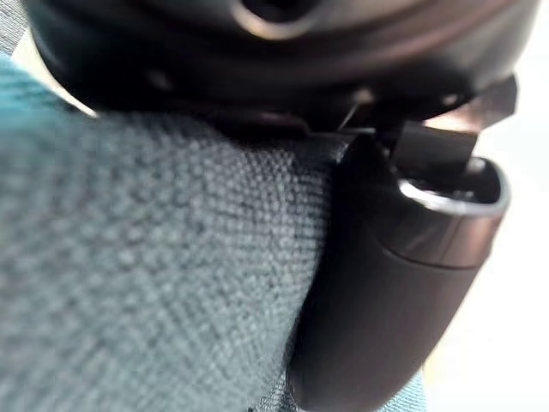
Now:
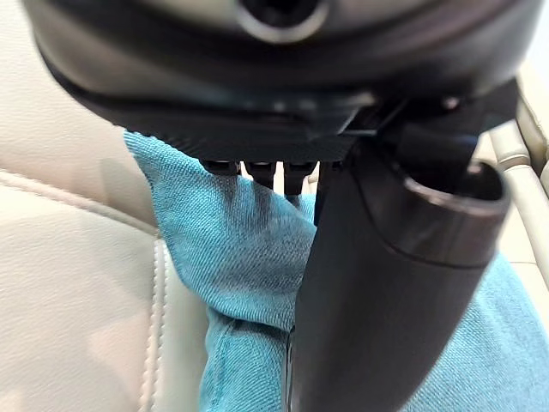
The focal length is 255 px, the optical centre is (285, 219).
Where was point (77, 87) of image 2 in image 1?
on the gripper
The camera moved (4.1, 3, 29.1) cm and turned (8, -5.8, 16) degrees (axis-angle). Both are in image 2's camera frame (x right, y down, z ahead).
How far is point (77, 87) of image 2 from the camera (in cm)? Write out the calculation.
Match in image 1: it moves with the camera, so can't triangulate
Estimated depth ≈ 4.8 cm
